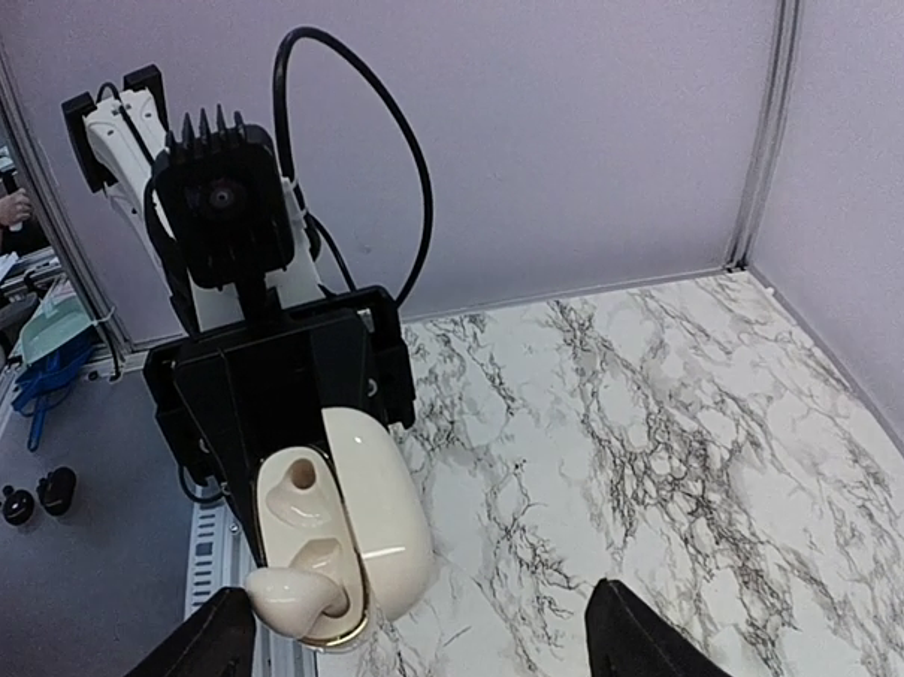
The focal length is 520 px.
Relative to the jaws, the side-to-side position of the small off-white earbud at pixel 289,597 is 2.7 centimeters left.
